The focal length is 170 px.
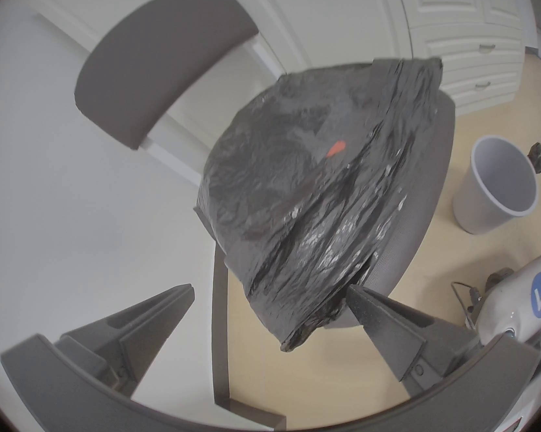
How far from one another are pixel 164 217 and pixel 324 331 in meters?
0.750

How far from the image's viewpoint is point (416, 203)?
137 millimetres

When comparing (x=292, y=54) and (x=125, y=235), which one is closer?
(x=292, y=54)

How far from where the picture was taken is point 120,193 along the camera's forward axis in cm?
49.1

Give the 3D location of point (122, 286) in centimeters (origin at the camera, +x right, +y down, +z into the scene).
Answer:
(-49.7, 24.6, 43.4)

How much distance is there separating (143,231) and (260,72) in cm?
67.4

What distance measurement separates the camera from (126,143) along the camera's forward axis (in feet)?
0.750

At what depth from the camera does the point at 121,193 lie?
494mm

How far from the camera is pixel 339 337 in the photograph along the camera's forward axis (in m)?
0.469

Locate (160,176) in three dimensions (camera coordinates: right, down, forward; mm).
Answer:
(-468, -162, 631)

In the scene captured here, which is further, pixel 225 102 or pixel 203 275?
pixel 203 275

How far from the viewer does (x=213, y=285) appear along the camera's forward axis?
756 millimetres

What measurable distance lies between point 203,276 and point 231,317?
9.35 inches

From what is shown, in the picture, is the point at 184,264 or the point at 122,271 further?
the point at 184,264

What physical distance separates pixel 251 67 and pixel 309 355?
36.61 inches

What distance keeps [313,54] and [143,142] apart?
18.77 inches

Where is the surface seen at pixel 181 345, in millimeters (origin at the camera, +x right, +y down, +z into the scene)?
(-355, 529, 535)

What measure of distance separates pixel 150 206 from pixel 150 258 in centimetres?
20.6

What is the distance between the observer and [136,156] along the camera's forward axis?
1.746 ft

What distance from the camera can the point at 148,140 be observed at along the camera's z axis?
264 millimetres

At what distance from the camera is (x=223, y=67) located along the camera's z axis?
1.174 ft

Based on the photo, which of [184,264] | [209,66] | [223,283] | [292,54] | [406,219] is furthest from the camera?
[223,283]

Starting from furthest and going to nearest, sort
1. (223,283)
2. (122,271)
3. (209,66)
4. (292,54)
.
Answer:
(223,283) → (122,271) → (292,54) → (209,66)
